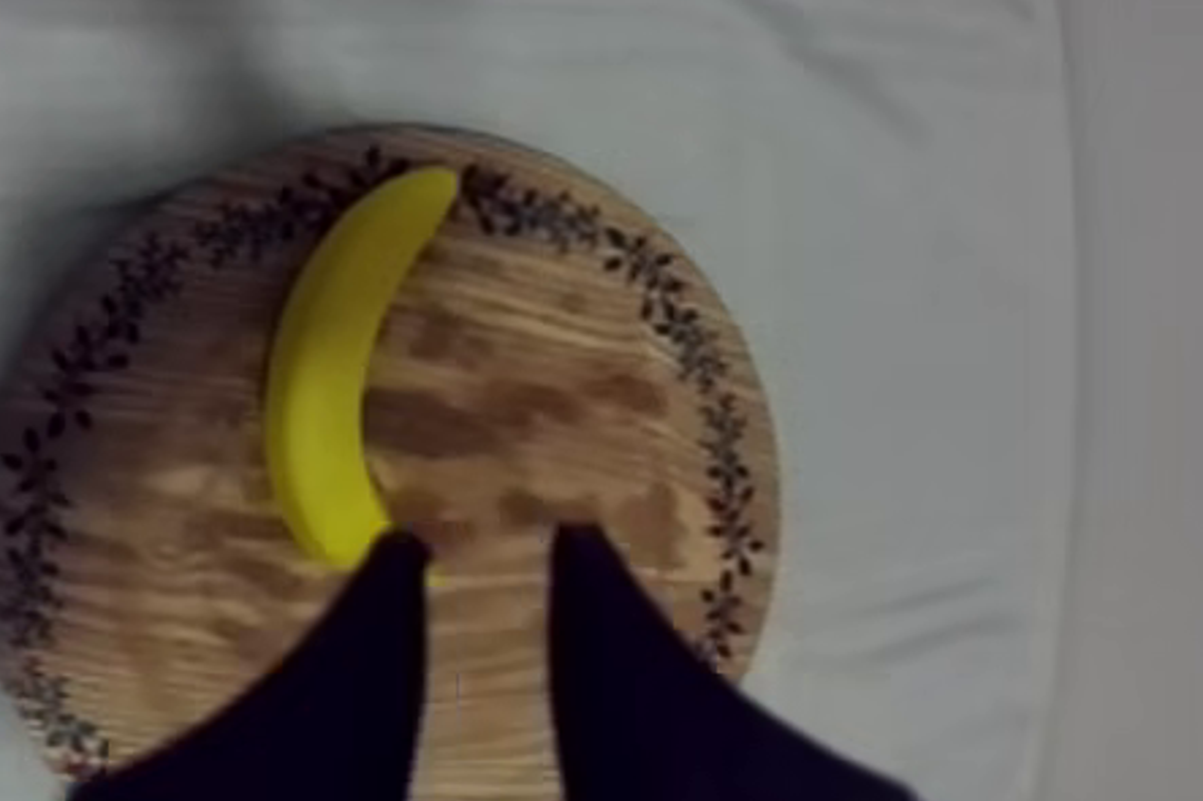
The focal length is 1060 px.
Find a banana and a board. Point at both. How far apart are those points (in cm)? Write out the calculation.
Banana: pixel (329, 359), depth ≈ 32.8 cm
Board: pixel (539, 389), depth ≈ 38.8 cm
Gap in the image plane ≈ 6.7 cm
Depth gap = 38.8 − 32.8 = 6.0 cm
Distance = √(gap in the image plane² + depth gap²) = √(6.7² + 6.0²) = 9.0 cm
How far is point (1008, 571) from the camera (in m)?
0.486
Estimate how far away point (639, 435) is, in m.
0.401
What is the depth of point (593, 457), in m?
0.397
